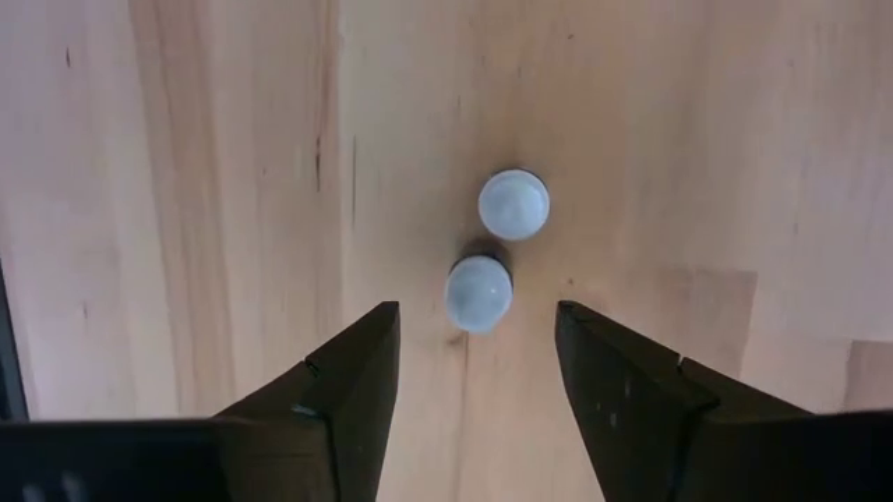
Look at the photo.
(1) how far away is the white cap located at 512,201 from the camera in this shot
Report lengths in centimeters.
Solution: 11 cm.
